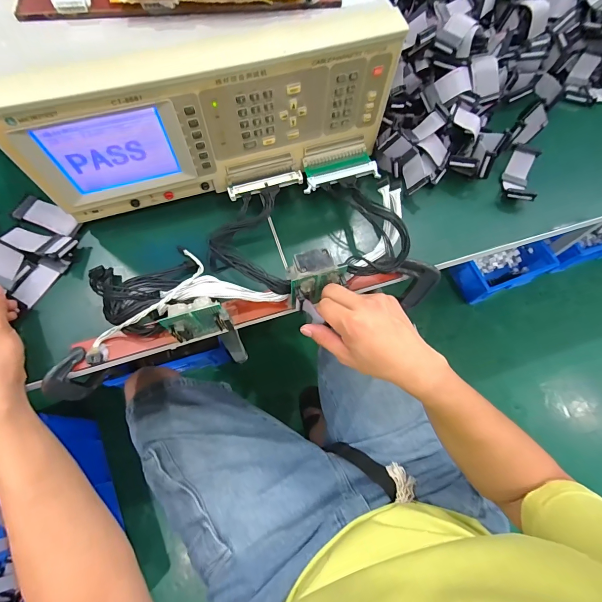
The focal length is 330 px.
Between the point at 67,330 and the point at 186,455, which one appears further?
the point at 186,455

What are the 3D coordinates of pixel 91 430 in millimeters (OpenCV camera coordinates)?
(-641, 396, 1018)

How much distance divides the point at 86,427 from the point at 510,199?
3.966 ft

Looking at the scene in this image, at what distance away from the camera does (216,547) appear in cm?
43.3

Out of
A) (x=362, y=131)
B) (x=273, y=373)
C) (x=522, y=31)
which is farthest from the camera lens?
(x=273, y=373)

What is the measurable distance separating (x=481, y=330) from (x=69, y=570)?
1.271 metres

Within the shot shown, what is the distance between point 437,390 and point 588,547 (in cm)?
16.7

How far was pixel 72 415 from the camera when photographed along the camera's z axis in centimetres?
98.2

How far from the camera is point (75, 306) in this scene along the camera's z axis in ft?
1.370

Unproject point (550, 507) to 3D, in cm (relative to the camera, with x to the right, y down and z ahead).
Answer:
(24.7, 20.4, 33.0)

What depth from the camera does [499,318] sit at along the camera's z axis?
48.11 inches

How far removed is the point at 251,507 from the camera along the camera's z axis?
456mm

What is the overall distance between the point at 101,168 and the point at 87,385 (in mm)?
266

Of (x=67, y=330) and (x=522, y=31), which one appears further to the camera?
(x=522, y=31)

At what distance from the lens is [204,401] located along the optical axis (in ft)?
1.874

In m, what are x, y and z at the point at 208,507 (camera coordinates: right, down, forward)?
(-0.126, 0.282, 0.456)

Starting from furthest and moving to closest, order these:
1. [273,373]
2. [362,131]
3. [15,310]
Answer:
[273,373]
[362,131]
[15,310]

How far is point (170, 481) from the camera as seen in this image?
0.482 meters

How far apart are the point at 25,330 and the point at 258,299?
280 mm

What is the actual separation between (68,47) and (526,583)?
1.945 feet

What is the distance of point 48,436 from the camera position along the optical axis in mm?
357

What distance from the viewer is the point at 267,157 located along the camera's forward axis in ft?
1.444

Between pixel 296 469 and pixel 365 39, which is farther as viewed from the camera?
pixel 296 469
